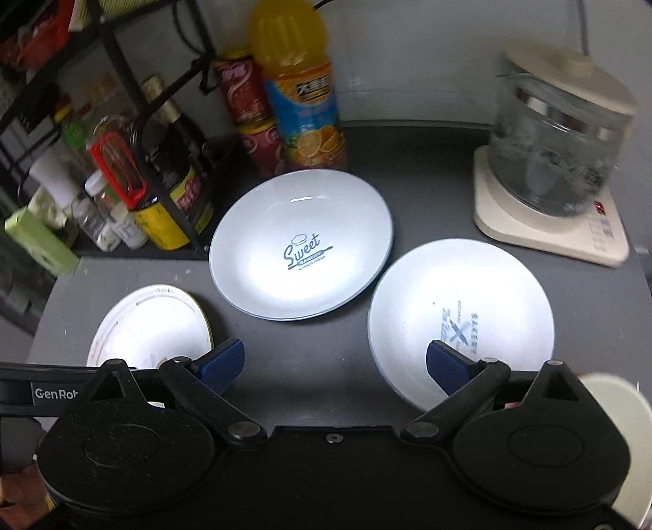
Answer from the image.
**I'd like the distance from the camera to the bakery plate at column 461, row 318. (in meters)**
Roughly 0.264 m.

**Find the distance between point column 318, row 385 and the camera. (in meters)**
Roughly 0.259 m.

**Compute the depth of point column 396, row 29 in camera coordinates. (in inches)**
Roughly 10.6 in.

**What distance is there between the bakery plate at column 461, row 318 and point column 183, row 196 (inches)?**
Roughly 12.6 in.

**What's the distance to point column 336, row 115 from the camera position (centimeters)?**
Roughly 32.4 cm.

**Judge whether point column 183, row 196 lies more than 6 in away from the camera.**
Yes.

